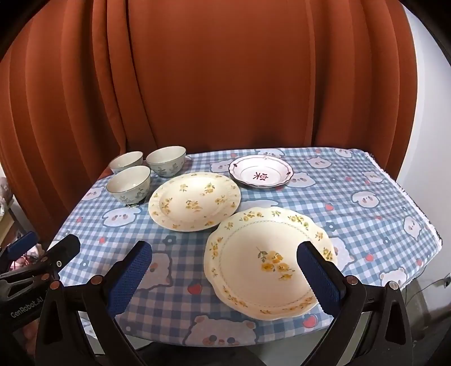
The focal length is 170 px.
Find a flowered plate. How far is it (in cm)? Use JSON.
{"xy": [254, 273], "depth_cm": 25.1}
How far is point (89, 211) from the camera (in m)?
0.400
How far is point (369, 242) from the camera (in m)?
0.268
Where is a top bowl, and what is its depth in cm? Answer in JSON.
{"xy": [137, 155], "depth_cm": 53.8}
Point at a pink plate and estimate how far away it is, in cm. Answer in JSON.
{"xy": [256, 171], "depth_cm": 50.4}
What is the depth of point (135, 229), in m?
0.347
